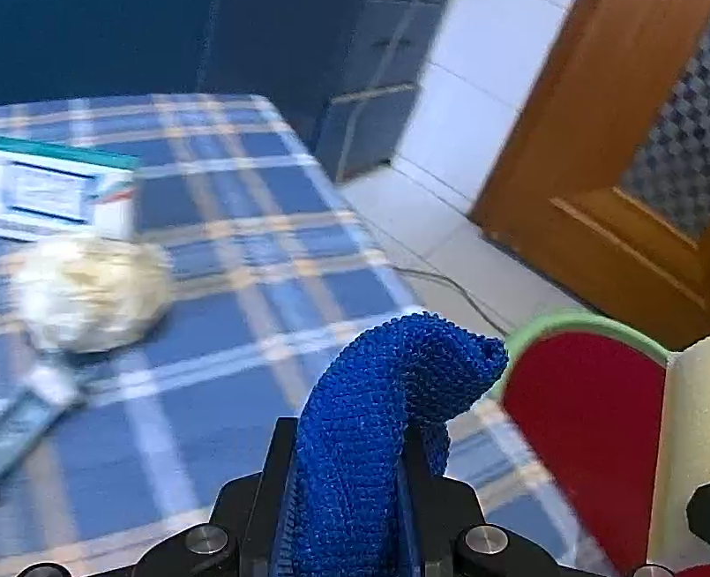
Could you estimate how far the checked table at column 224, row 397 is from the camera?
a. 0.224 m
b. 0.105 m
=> a
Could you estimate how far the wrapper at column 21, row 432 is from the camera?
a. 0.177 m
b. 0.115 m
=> a
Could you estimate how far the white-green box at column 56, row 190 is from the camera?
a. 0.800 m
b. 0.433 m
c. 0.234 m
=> c
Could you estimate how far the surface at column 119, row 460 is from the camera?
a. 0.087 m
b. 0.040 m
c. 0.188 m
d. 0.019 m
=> c
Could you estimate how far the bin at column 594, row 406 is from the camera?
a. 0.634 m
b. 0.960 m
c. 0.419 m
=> c
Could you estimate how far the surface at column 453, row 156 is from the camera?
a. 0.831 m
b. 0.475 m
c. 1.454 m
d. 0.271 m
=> c
